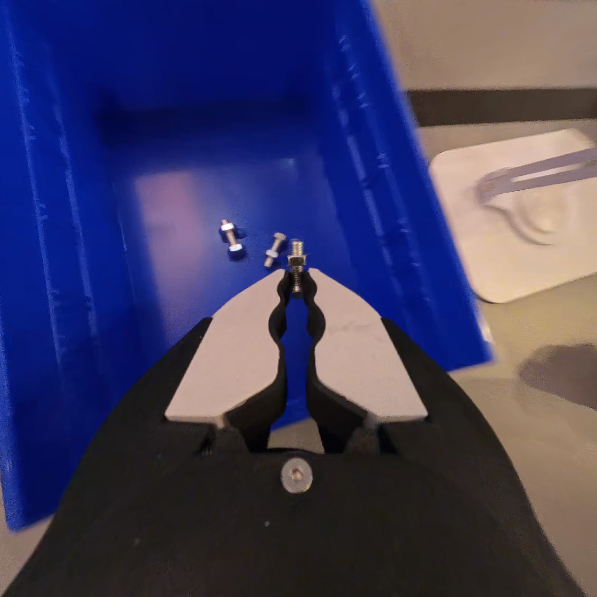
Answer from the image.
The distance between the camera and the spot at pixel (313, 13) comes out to 18.8 cm.
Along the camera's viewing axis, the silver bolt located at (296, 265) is 12.8 cm out.
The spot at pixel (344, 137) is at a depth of 20.4 cm.
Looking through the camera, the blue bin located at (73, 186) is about 16.3 cm away.
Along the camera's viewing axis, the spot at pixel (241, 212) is 22.8 cm out.
